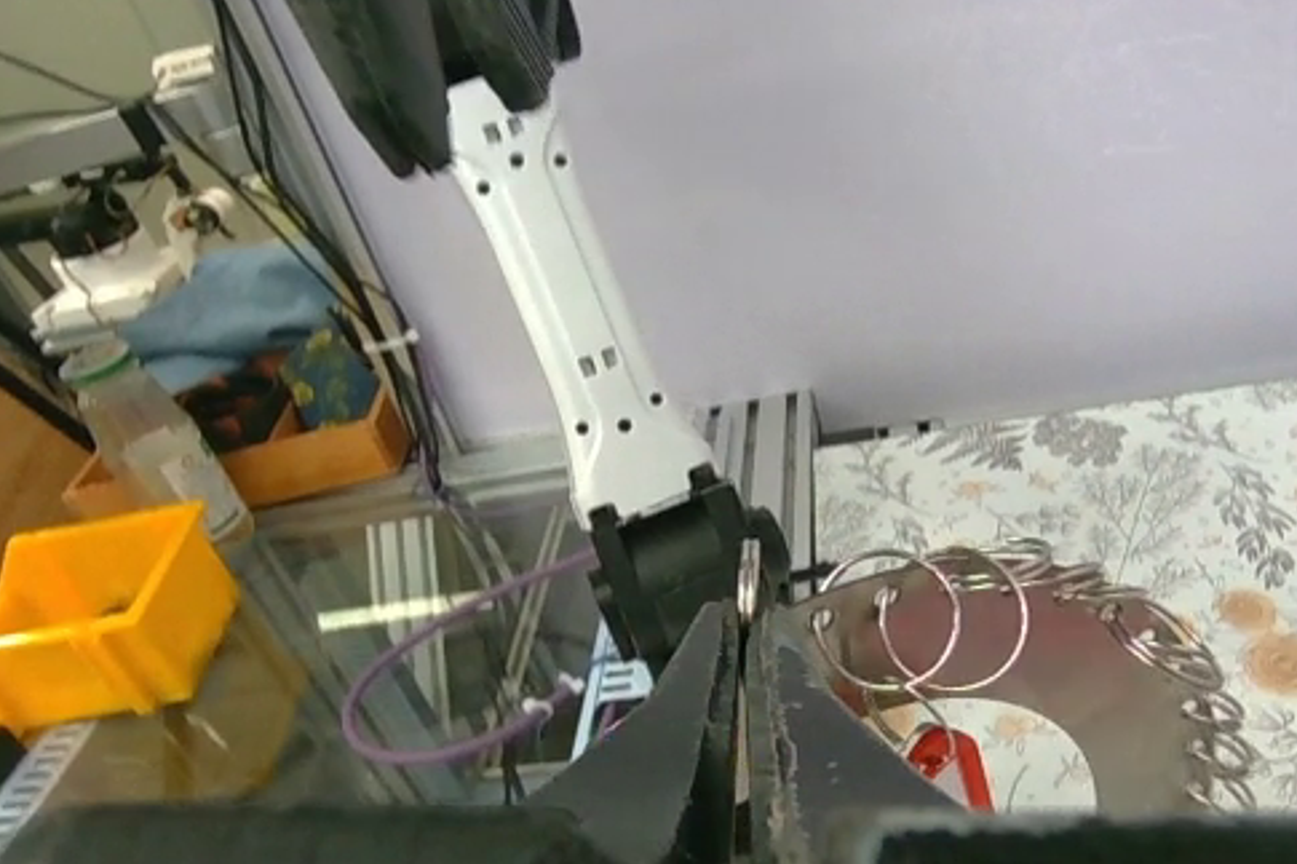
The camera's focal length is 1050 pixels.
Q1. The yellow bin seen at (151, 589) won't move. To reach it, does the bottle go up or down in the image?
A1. down

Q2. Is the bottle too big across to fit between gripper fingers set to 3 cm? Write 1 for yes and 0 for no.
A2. 1

